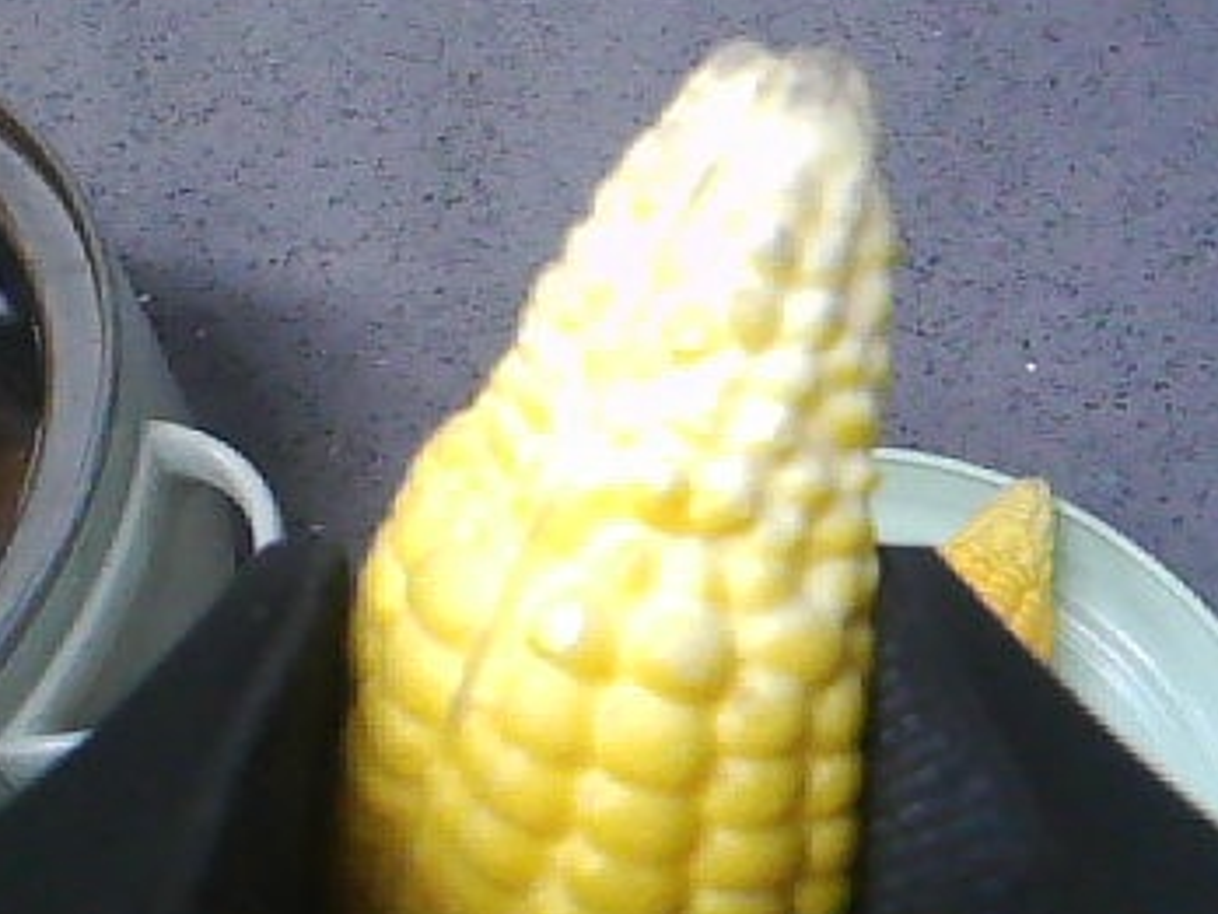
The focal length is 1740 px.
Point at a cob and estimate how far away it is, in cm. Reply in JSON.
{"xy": [610, 635], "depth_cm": 10.1}
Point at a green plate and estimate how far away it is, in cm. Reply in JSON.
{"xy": [1146, 653], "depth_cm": 42.9}
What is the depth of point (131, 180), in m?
0.566
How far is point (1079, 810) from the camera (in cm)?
8.4
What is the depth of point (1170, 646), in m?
0.427
